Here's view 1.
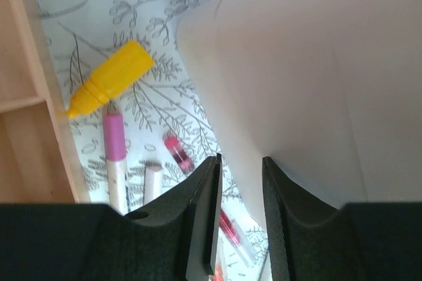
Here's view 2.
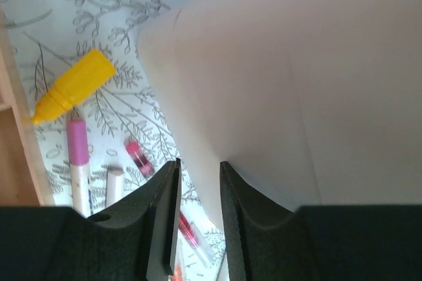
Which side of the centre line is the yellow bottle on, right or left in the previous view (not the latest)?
left

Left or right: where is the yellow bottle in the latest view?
left

